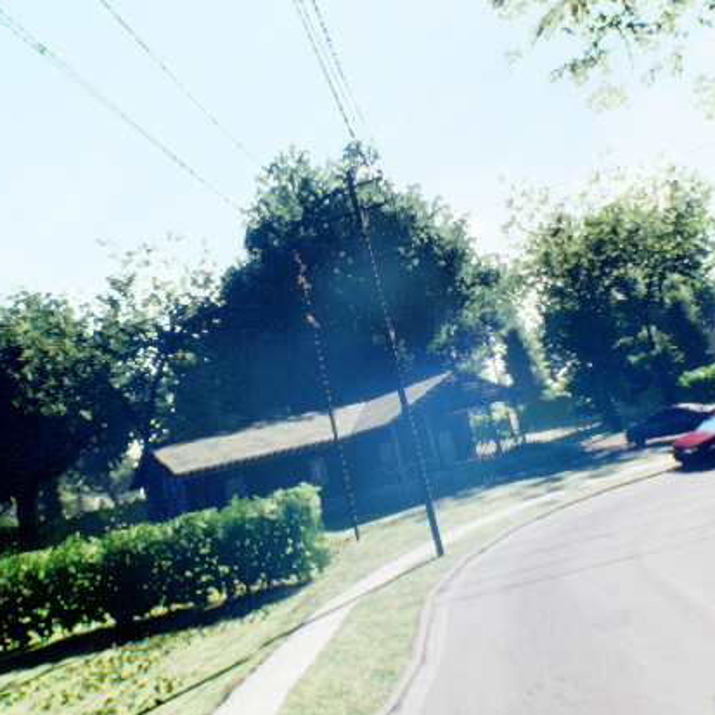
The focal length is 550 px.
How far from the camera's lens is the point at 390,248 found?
52.6 metres

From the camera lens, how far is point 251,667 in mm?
10656

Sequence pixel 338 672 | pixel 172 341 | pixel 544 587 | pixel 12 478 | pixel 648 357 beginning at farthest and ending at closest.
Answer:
pixel 12 478 > pixel 648 357 > pixel 172 341 > pixel 544 587 > pixel 338 672

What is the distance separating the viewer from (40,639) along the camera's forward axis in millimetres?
19269

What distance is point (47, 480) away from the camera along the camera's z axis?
68.2 meters

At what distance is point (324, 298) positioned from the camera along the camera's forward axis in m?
48.1

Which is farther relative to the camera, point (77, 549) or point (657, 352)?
point (657, 352)

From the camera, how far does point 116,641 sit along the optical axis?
52.9ft

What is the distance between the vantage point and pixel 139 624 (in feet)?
56.5

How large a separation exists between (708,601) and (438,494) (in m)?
23.4

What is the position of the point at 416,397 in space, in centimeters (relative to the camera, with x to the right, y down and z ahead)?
(354, 228, 3221)

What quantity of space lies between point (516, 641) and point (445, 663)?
1.18 metres

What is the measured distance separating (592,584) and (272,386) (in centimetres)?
3823

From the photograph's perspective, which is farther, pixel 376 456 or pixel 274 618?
pixel 376 456

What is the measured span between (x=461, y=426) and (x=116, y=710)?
31.7 metres

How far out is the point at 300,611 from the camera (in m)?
13.6

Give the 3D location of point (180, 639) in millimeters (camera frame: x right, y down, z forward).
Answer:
(-4305, 6970, 14464)

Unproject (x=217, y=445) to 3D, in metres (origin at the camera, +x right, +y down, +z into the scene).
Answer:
(-7.91, 5.01, 32.82)

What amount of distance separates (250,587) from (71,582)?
5.45 meters

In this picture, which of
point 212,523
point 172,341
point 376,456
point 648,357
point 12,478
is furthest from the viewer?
point 12,478

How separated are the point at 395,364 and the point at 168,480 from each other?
68.2ft

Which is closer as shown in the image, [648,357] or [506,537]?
[506,537]

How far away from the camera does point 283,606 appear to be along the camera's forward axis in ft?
49.3
